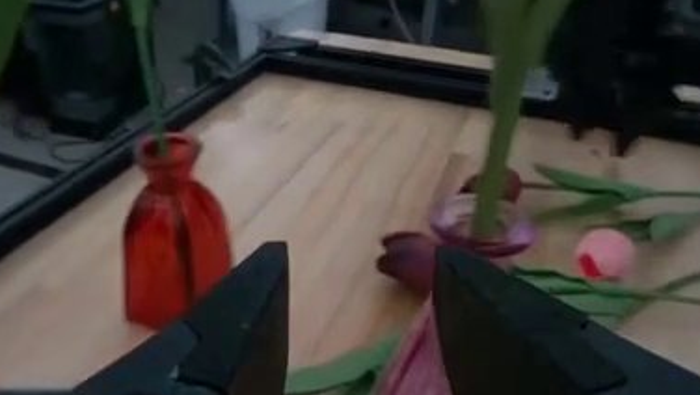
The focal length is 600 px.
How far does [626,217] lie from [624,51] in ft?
0.476

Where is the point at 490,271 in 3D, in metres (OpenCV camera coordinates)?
(0.021, 0.011, 0.094)

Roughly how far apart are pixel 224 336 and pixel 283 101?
0.594 meters

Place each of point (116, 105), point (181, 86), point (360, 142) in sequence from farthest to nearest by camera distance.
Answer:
1. point (181, 86)
2. point (116, 105)
3. point (360, 142)

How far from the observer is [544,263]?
0.428 metres

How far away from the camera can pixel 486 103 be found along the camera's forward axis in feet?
2.121

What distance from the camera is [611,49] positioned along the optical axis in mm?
396

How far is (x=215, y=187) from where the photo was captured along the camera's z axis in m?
0.490

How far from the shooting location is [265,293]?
3.22 inches

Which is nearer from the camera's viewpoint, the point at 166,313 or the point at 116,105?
the point at 166,313

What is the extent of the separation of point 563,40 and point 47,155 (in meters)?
2.150

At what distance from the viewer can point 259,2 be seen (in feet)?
7.843

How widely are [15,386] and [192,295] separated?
10.2 cm

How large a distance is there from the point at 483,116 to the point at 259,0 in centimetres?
195.3

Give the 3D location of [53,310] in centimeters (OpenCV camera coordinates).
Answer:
(-18.2, 6.9, 36.1)

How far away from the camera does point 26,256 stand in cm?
40.2

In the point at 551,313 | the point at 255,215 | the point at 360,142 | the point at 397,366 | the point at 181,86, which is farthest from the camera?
the point at 181,86

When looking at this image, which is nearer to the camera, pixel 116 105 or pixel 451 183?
pixel 451 183

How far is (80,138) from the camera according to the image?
2.275 metres

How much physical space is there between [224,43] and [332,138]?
276.2 centimetres

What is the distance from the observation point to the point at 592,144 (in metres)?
0.590

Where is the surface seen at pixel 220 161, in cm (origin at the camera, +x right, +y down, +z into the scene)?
(-11.5, -3.2, 52.8)

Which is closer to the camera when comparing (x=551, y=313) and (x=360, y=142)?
(x=551, y=313)
